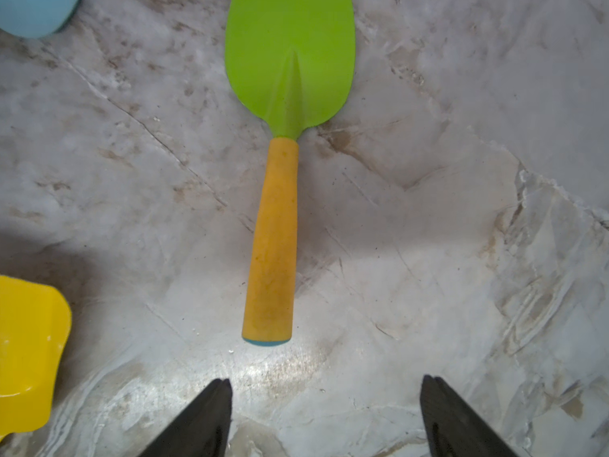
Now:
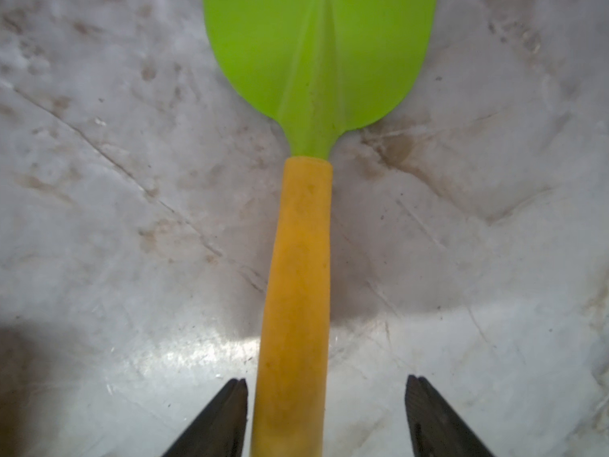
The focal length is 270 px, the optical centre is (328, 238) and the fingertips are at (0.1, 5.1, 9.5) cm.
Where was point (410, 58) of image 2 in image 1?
[342, 85]
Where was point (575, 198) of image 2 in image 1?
[461, 174]
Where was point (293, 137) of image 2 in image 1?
[274, 128]
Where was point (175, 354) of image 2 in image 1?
[190, 277]
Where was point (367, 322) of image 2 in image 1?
[326, 258]
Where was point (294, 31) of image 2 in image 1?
[275, 70]
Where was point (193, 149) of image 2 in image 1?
[212, 137]
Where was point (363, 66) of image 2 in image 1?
[315, 89]
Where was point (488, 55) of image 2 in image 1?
[393, 85]
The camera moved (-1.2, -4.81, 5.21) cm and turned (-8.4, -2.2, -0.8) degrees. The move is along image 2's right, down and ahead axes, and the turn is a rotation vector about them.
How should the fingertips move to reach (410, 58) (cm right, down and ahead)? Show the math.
Same point in image 1: (342, 85)
Lens distortion: small
Without the rotation = (342, 85) rotated by (8.4, 2.2, 0.8) degrees = (357, 27)
Parallax in x = 357 − 410 = -53 px
Pixels from centre = 357 − 328 = 29 px
Depth = (focal length × move right − pixels from centre × move ahead) ÷ parallax = (270 × (-1.2) − 29 × 5.21) ÷ (-53) = (-324 − 151.09) ÷ (-53) = -475.09 ÷ (-53) = 9.0 cm
Right of the camera ≈ 2.7 cm
Down from the camera ≈ -5.6 cm
From the fingertips = (right, down, depth) − fingertips = (2.7, -5.6, 9.0) − (0.1, 5.1, 9.5) = (2.6, -10.7, -0.5) cm
Between the fingers? no
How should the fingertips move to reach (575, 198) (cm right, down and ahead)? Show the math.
Same point in image 1: (461, 174)
Lens distortion: small
Without the rotation = (461, 174) rotated by (8.4, 2.2, 0.8) degrees = (482, 131)
Parallax in x = 482 − 575 = -93 px
Pixels from centre = 482 − 328 = 154 px
Depth = (focal length × move right − pixels from centre × move ahead) ÷ parallax = (270 × (-1.2) − 154 × 5.21) ÷ (-93) = (-324 − 802.34) ÷ (-93) = -1126.34 ÷ (-93) = 12.1 cm
Right of the camera = (x − centre x) × depth ÷ focal length = (575 − 328) × 12.1 ÷ 270 = 11.1 cm
Down from the camera = (y − centre y) × depth ÷ focal length = (198 − 238) × 12.1 ÷ 270 = -1.8 cm
From the fingertips = (right, down, depth) − fingertips = (11.1, -1.8, 12.1) − (0.1, 5.1, 9.5) = (11.0, -6.9, 2.6) cm
Between the fingers? no
